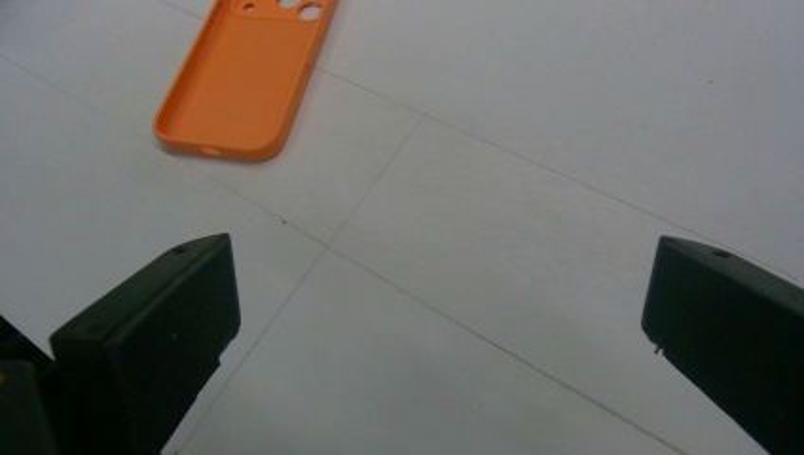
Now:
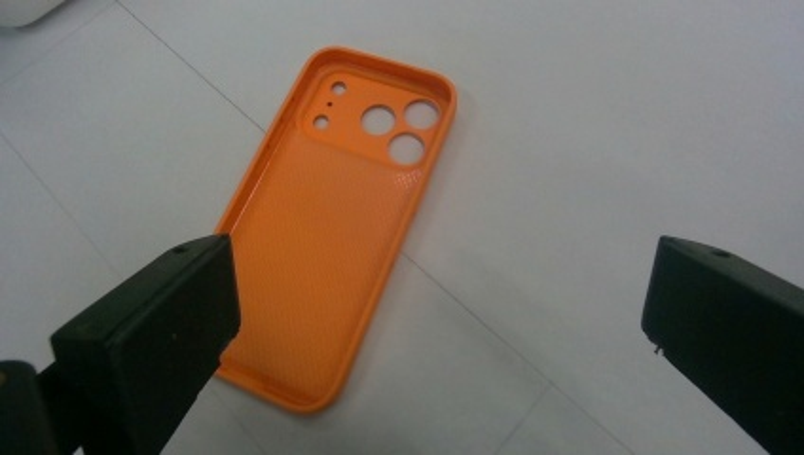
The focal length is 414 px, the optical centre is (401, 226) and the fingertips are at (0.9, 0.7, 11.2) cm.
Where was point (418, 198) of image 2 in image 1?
[322, 34]
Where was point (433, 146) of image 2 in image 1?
[328, 7]
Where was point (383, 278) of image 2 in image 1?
[303, 74]
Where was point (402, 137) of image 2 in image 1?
[308, 7]
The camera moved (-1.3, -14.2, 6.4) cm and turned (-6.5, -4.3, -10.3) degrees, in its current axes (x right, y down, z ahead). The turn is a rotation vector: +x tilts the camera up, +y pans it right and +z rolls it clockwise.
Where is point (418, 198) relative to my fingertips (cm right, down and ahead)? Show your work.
Same point in image 1: (322, 34)
Lens distortion: small
Without the rotation = (322, 34) rotated by (6.5, 4.3, 10.3) degrees = (391, -33)
Shift in y = -33 − 198 = -231 px
Pixels from centre = -33 − 226 = -259 px
Depth = (focal length × move down − pixels from centre × move ahead) / shift = (414 × (-14.2) − (-259) × 6.4) / (-231) = (-5878.8 − (-1657.6)) / (-231) = -4221.2 / (-231) = 18.3 cm
Right of the camera = (x − centre x) × depth / focal length = (418 − 401) × 18.3 / 414 = 0.8 cm
Down from the camera = (y − centre y) × depth / focal length = (198 − 226) × 18.3 / 414 = -1.2 cm
Offset = (right, down, depth) − fingertips = (0.8, -1.2, 18.3) − (0.9, 0.7, 11.2) = (-0.1, -1.9, 7.1) cm
Between the fingers? no
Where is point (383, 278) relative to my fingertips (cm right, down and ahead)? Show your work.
Same point in image 1: (303, 74)
Lens distortion: small
Without the rotation = (303, 74) rotated by (6.5, 4.3, 10.3) degrees = (365, 7)
Shift in y = 7 − 278 = -271 px
Pixels from centre = 7 − 226 = -219 px
Depth = (focal length × move down − pixels from centre × move ahead) / shift = (414 × (-14.2) − (-219) × 6.4) / (-271) = (-5878.8 − (-1401.6)) / (-271) = -4477.2 / (-271) = 16.5 cm
Right of the camera = (x − centre x) × depth / focal length = (383 − 401) × 16.5 / 414 = -0.7 cm
Down from the camera = (y − centre y) × depth / focal length = (278 − 226) × 16.5 / 414 = 2.1 cm
Offset = (right, down, depth) − fingertips = (-0.7, 2.1, 16.5) − (0.9, 0.7, 11.2) = (-1.6, 1.4, 5.3) cm
Between the fingers? no
